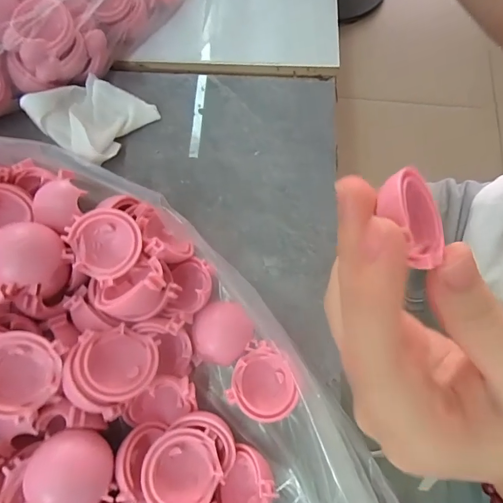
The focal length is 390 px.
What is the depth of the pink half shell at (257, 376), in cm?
16.7
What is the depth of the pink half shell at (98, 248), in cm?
16.3
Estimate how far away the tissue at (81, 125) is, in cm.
20.5
